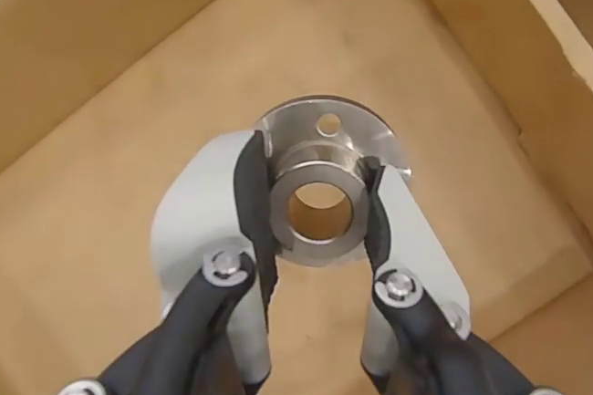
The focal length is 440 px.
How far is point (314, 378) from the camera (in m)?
0.207
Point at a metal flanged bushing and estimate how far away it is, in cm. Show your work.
Pixel: (321, 141)
Opposite edges: (326, 96), (348, 258)
Apparent size = sqrt((348 - 326)^2 + (258 - 96)^2) = 163 px
True size ≈ 5.1 cm
Distance from the camera = focal length * true size / apparent size = 440 * 5.1 / 163 = 13.8 cm
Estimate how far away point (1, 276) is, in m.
0.214
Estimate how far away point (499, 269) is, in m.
0.198
